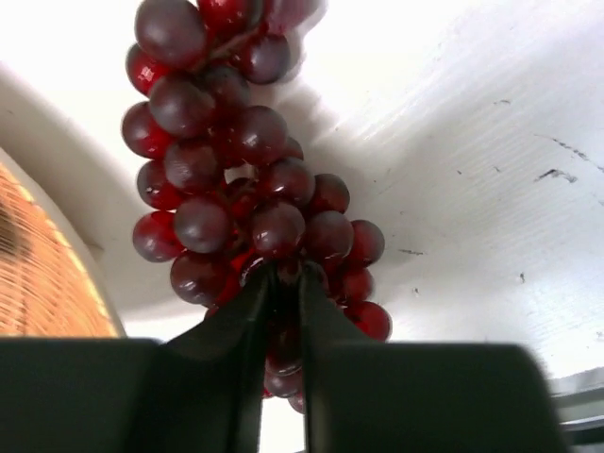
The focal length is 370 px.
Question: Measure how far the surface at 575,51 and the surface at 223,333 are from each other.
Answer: The straight-line distance between the surface at 575,51 and the surface at 223,333 is 14.5 centimetres.

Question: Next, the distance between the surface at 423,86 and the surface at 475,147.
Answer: Between the surface at 423,86 and the surface at 475,147, the distance is 3.3 centimetres.

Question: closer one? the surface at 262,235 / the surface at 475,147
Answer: In this photo, of the surface at 262,235 and the surface at 475,147, the one closer to the camera is the surface at 262,235.

